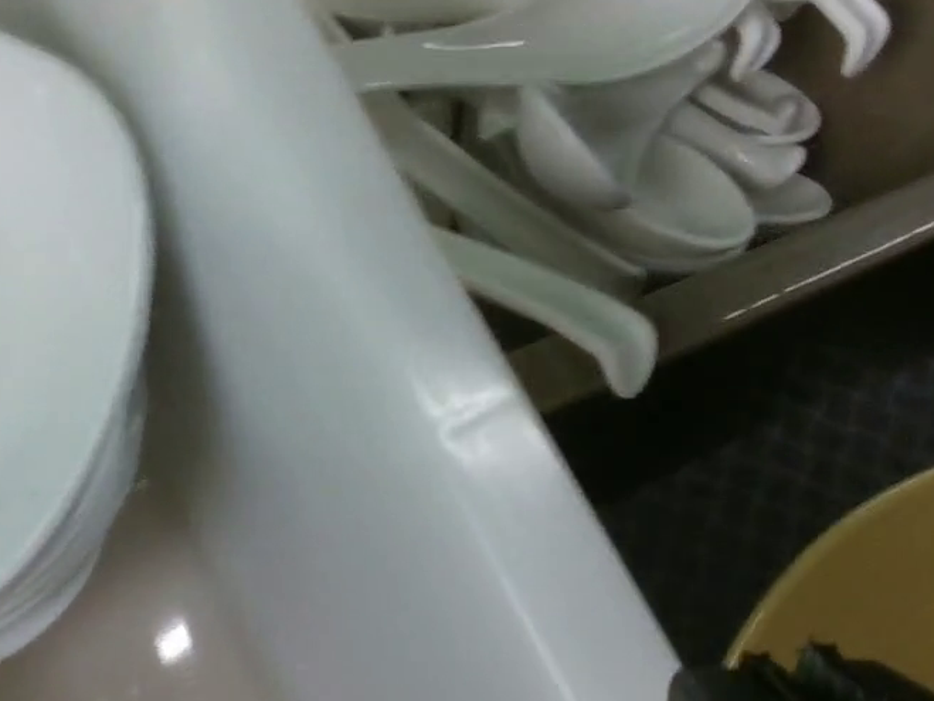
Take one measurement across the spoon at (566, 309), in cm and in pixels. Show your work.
True span ≈ 5.5 cm
Edges: (460, 234), (652, 370)
Span in the image = √((652 − 460)² + (370 − 234)²) = 235 px
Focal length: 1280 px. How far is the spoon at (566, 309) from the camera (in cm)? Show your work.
Depth = focal length × true span / span in the image = 1280 × 5.5 / 235 = 30.0 cm
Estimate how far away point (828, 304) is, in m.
0.39
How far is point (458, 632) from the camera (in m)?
0.21
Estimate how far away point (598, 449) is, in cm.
36.6
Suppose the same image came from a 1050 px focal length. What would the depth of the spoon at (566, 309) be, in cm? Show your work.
Depth = focal length × true span / span in the image = 1050 × 5.5 / 235 = 24.6 cm
